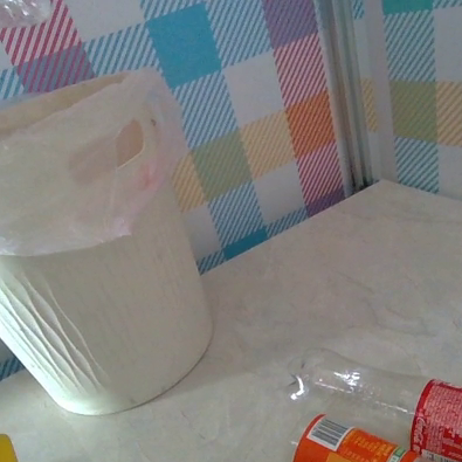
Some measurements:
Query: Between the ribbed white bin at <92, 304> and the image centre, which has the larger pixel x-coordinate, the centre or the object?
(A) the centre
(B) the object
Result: (A)
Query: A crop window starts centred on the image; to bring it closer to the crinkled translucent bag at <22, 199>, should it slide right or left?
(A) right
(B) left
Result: (B)
